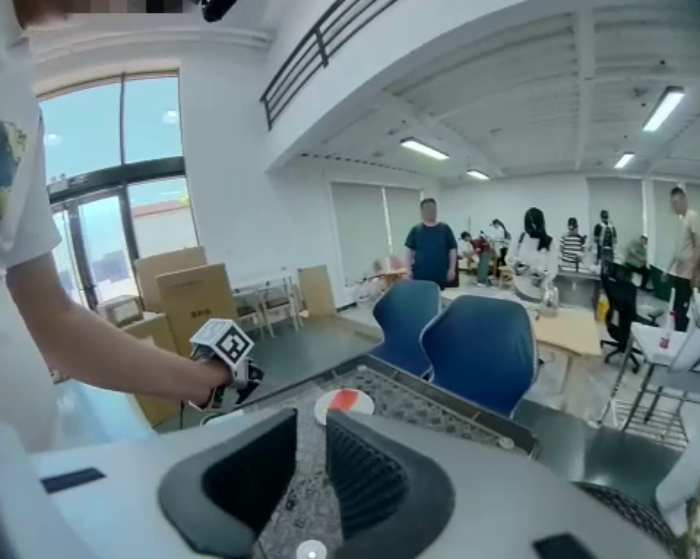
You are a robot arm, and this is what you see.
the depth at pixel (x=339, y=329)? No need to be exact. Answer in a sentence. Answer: Measured from the camera, pixel (x=339, y=329) is 3.0 m away.
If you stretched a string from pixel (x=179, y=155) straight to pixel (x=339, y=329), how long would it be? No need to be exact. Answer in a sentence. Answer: A string stretched from pixel (x=179, y=155) to pixel (x=339, y=329) would measure 3.6 m.
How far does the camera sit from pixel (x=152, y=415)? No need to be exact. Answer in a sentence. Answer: Looking through the camera, pixel (x=152, y=415) is about 1.0 m away.
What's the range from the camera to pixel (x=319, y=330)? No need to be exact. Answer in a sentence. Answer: Pixel (x=319, y=330) is at a depth of 3.0 m.
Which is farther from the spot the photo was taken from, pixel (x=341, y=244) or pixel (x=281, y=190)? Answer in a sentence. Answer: Out of pixel (x=341, y=244) and pixel (x=281, y=190), the one further from the camera is pixel (x=341, y=244).
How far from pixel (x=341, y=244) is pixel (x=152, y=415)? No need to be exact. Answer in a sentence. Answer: Pixel (x=152, y=415) and pixel (x=341, y=244) sit about 3.9 m from each other.
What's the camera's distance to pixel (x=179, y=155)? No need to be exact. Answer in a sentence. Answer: Along the camera's viewing axis, pixel (x=179, y=155) is 2.6 m out.
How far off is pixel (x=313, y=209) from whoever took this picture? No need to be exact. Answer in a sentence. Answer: The estimated depth of pixel (x=313, y=209) from the camera is 3.8 m.
